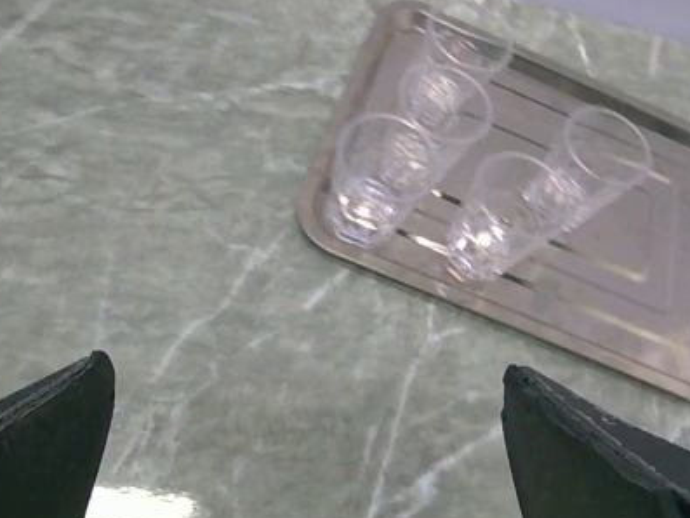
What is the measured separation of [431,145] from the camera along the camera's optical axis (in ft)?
1.665

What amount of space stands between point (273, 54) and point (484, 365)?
280mm

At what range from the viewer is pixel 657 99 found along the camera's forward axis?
61.3 centimetres

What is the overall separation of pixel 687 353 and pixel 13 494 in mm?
487

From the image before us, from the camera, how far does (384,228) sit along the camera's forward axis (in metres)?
0.469

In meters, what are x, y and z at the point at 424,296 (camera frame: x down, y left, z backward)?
(0.025, -0.053, -0.457)

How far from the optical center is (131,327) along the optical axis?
1.304ft

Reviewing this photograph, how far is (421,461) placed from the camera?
40.2 centimetres

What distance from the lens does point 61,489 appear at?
120mm

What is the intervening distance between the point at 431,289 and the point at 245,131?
17.1 centimetres

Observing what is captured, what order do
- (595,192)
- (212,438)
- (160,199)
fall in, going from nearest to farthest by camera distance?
1. (212,438)
2. (160,199)
3. (595,192)

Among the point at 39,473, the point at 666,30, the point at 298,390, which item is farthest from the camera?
the point at 666,30

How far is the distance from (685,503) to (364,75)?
487 mm

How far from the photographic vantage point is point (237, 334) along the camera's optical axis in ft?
1.351

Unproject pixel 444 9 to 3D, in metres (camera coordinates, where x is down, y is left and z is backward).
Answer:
(-0.213, -0.085, -0.596)

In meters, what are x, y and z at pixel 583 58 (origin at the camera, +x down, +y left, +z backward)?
(-0.177, -0.210, -0.613)

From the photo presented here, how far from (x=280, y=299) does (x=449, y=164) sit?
171mm

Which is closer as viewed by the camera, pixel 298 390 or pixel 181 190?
pixel 298 390

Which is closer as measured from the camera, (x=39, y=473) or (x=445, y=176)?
(x=39, y=473)

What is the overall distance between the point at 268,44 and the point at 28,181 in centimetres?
20.9

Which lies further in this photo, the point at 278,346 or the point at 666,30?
the point at 666,30

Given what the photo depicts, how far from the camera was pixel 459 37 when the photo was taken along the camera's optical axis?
0.573m

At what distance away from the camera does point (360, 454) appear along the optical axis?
395 millimetres
